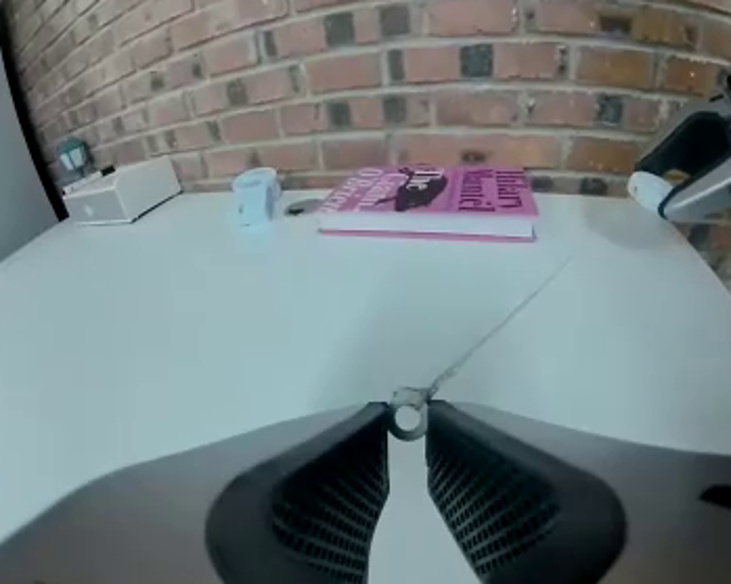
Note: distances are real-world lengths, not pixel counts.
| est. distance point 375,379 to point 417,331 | 2 in |
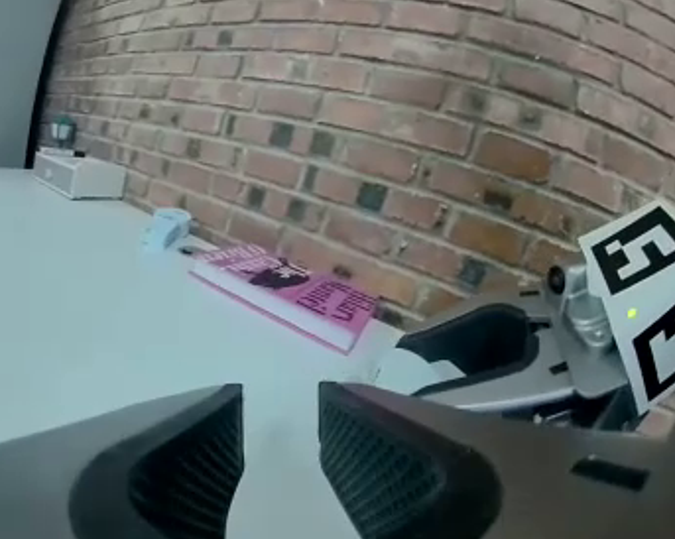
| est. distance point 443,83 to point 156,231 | 19 in |
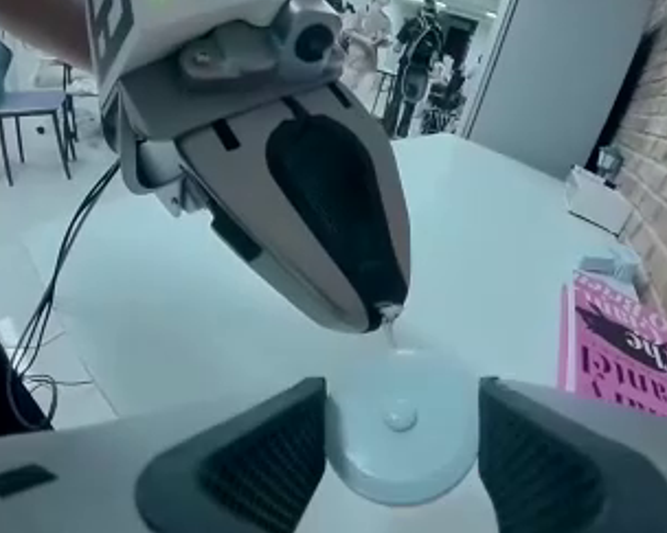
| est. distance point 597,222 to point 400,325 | 26 in |
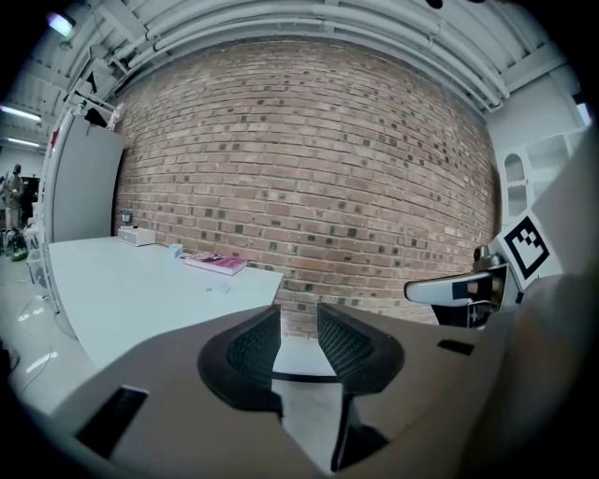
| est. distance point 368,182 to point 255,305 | 27 in |
